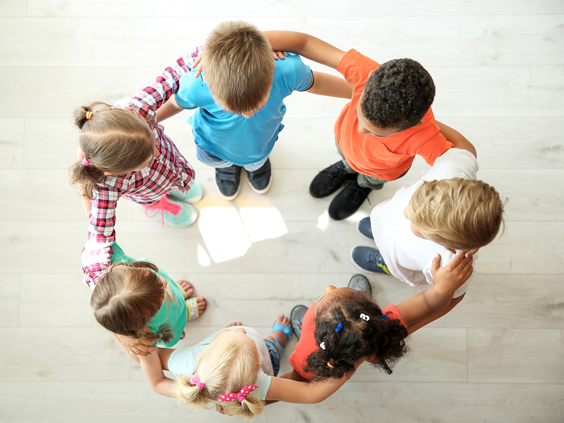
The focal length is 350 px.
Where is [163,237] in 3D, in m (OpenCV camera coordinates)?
(-0.61, 0.13, 1.79)

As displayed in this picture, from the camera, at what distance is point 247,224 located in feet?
5.92

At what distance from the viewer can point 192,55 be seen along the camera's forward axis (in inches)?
47.2

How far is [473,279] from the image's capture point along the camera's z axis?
1.75 metres

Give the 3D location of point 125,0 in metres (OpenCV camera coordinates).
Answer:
(-0.83, -1.13, 1.85)

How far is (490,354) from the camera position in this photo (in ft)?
5.65

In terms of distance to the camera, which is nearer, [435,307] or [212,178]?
[435,307]

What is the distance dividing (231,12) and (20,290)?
1802 millimetres

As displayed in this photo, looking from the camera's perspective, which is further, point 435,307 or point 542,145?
point 542,145

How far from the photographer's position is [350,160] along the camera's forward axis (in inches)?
54.5

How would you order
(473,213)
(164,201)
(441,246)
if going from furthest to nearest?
1. (164,201)
2. (441,246)
3. (473,213)

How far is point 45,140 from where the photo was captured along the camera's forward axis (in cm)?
182

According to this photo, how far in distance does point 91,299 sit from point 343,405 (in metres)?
1.27

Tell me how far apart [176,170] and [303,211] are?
679mm

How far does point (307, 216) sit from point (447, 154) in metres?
0.85

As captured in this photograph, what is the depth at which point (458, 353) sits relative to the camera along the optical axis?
173 cm

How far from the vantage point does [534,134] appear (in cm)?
180

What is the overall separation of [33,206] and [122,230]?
0.47 meters

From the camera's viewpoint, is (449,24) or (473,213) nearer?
(473,213)

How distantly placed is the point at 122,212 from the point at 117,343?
25.9 inches

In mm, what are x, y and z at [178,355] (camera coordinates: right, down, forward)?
(-417, 580, 1398)

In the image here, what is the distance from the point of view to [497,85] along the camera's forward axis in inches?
71.6

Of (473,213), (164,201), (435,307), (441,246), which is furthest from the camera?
(164,201)
